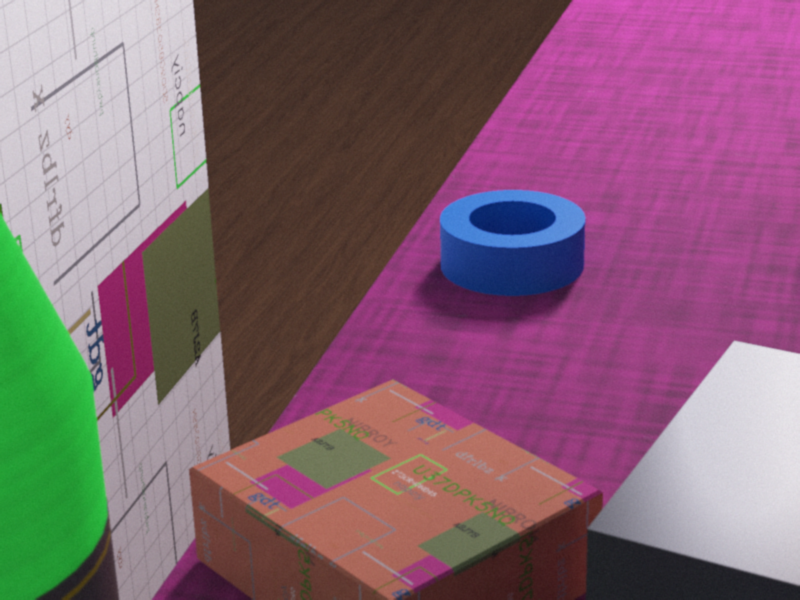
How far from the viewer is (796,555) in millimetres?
320

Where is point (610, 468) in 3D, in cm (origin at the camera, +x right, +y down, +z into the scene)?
(6.2, 5.0, 50.6)

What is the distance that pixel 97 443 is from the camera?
0.273 m

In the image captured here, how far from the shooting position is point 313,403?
546mm

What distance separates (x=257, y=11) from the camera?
13.376ft

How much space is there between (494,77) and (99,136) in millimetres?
2495

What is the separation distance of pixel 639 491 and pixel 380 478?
119mm

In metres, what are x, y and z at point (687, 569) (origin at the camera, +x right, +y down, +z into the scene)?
(0.054, 0.051, 0.323)

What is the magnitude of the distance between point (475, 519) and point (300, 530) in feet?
0.144

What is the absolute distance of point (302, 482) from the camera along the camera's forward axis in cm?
44.7

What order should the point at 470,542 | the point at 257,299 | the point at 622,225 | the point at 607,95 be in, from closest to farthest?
1. the point at 470,542
2. the point at 622,225
3. the point at 607,95
4. the point at 257,299

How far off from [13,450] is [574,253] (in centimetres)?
38.8

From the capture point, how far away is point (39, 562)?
0.258m

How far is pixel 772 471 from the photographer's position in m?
0.347

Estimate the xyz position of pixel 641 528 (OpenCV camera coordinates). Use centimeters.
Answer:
(4.6, 4.4, 33.0)

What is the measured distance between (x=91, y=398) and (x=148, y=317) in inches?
39.41

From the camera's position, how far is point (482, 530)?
0.425 m

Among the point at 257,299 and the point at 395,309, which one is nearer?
the point at 395,309

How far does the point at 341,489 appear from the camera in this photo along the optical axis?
1.455ft

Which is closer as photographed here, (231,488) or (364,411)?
(231,488)

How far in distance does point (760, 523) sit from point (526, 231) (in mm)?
324

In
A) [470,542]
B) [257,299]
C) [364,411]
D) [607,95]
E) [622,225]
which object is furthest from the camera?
[257,299]

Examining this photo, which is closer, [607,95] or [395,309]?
[395,309]
